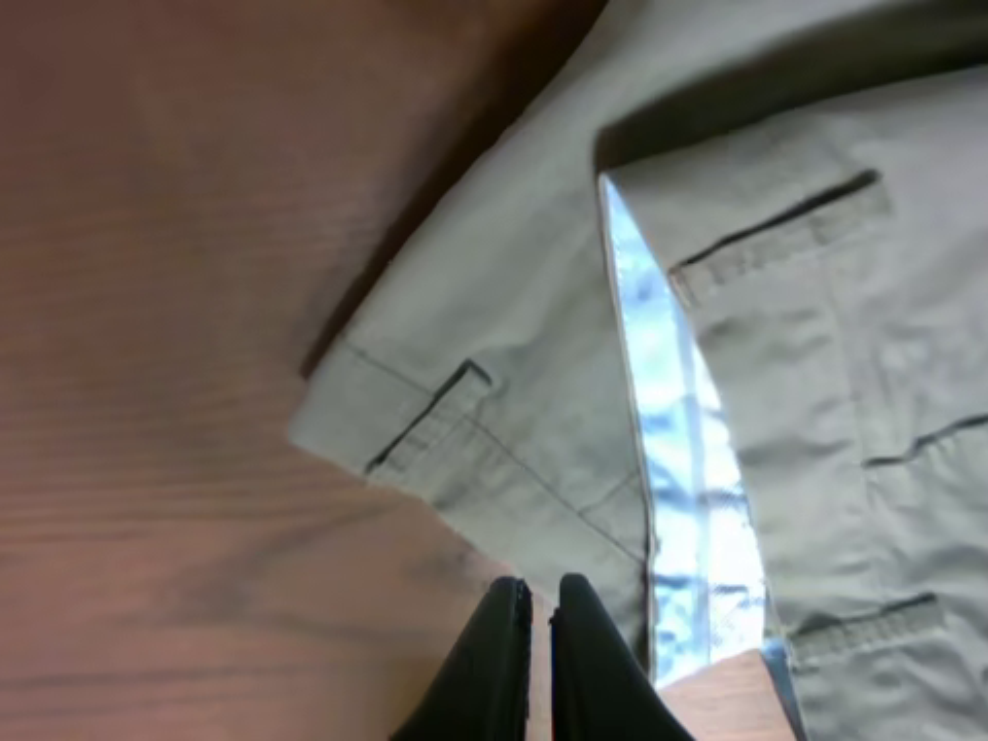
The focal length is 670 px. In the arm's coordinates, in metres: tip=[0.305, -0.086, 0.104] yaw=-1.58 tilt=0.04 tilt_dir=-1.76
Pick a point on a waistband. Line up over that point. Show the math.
Waistband: pixel (684, 474)
Where the gripper would land: (511, 333)
Offset right in the image ~ 0.053 m
Offset up in the image ~ -0.047 m
Image right, in the arm's axes = (cos(yaw), sin(yaw)) = (cos(-1.58), sin(-1.58)) = (-0.009, -1.000)
Image up, in the arm's axes = (-sin(yaw), cos(yaw)) = (1.000, -0.009)
Move = offset right * image right + offset up * image up = 0.053 * (-0.009, -1.000) + (-0.047) * (1.000, -0.009) = (-0.047, -0.053) m
Target = tip + move = (0.305, -0.086) + (-0.047, -0.053) = (0.258, -0.139) m
Length of the move = sqrt((-0.047)**2 + (-0.053)**2) = 0.071 m
Lined up already (within 0.02 m)? 0.071 >= 0.02, so no
